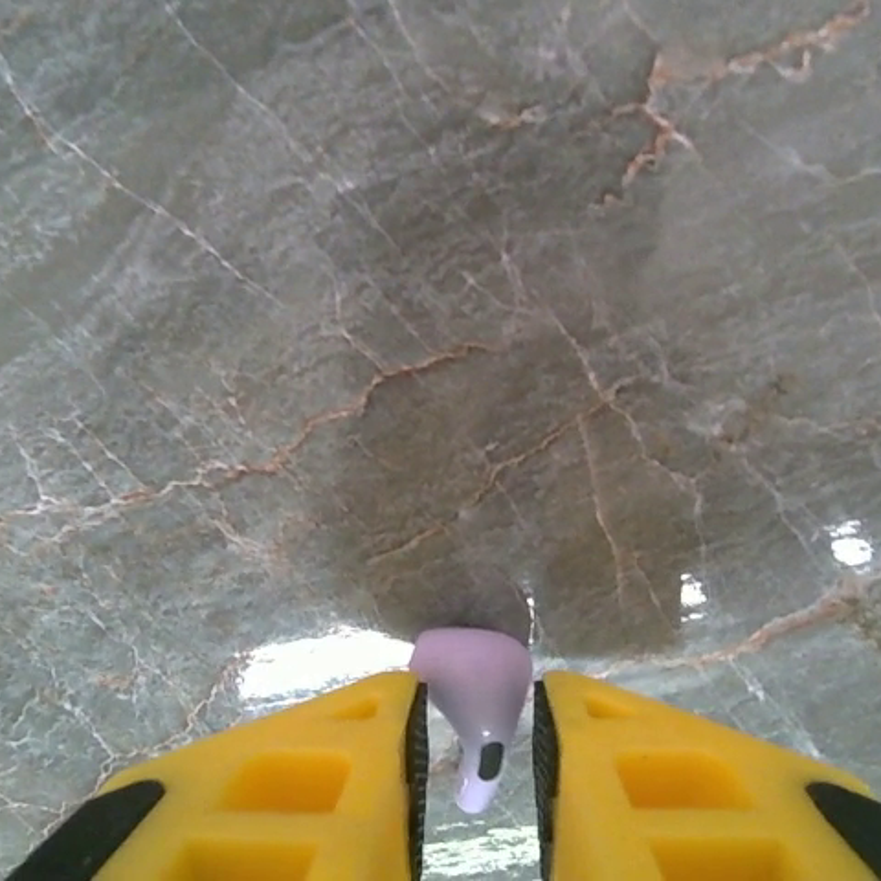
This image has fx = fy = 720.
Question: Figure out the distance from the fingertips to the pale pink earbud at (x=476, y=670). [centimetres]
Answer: ~0.4cm.

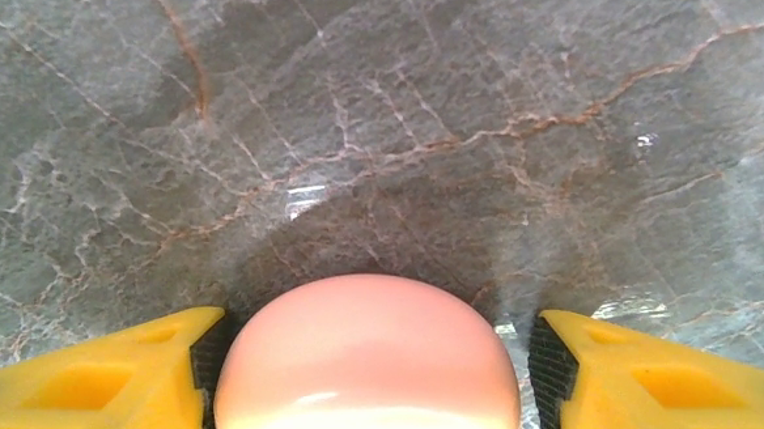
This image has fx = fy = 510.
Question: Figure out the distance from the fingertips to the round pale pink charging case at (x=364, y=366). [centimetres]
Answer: ~2.4cm.

